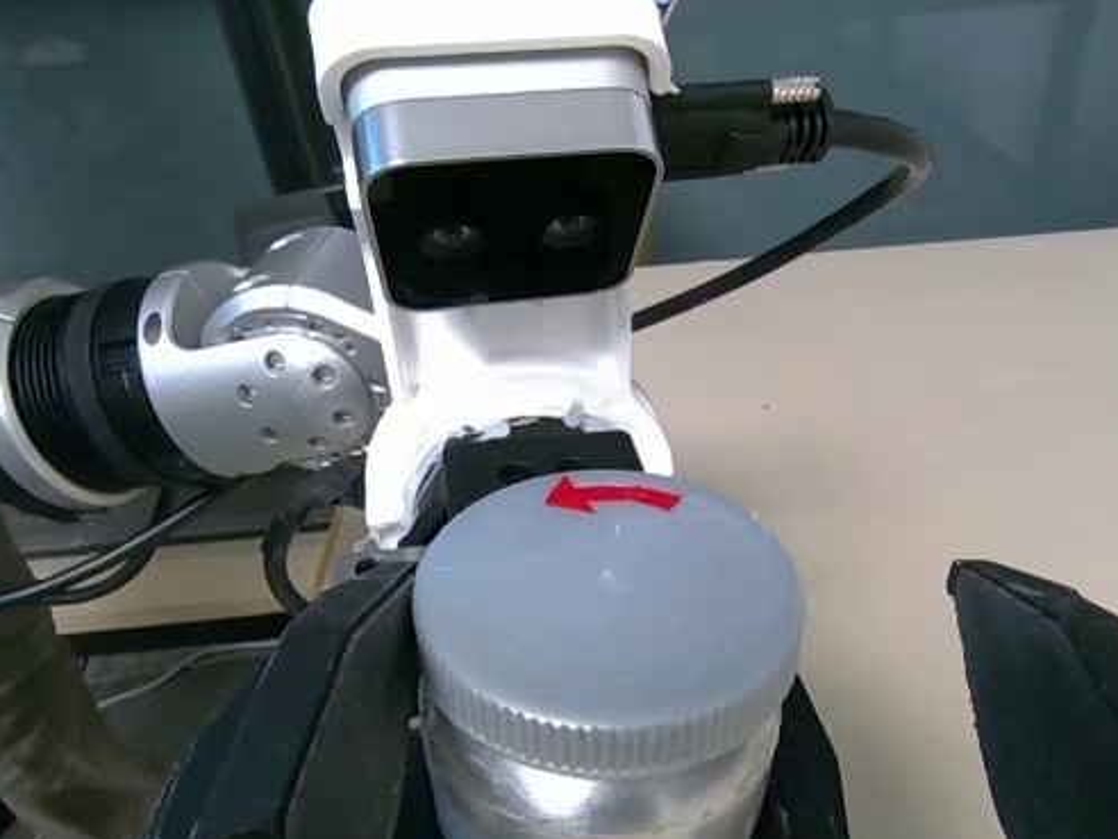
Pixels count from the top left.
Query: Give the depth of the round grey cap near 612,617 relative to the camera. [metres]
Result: Close to 0.11 m.
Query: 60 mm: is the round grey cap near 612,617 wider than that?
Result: no
